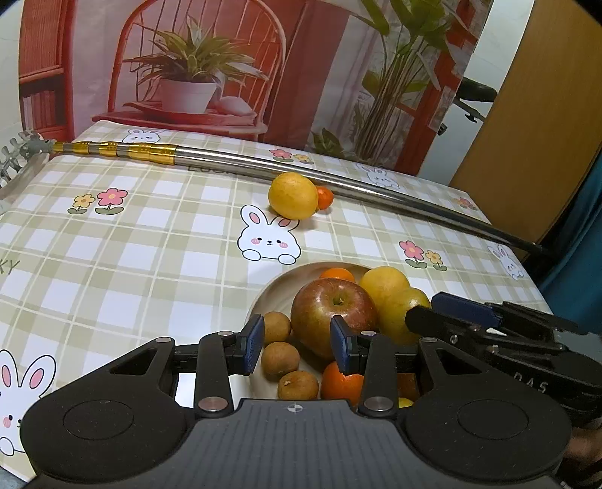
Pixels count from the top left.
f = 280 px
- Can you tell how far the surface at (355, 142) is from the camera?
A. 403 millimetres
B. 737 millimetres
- B.
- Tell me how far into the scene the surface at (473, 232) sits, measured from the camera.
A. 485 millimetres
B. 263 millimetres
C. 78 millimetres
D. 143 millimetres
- A.
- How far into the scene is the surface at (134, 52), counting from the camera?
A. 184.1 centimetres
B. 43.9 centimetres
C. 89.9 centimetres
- B.
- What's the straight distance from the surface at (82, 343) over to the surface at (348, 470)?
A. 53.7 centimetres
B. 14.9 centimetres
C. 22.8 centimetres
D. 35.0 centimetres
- C.
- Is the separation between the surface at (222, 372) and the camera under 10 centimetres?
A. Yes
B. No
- A.
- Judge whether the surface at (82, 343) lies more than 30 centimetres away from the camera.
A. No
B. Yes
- A.
